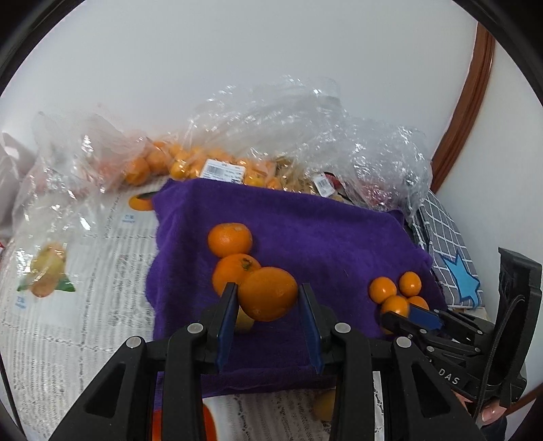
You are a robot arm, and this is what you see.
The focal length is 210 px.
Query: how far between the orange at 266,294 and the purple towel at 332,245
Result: 17.9 cm
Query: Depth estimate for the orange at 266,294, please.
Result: 10.6 cm
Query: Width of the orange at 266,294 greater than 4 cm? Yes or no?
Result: no
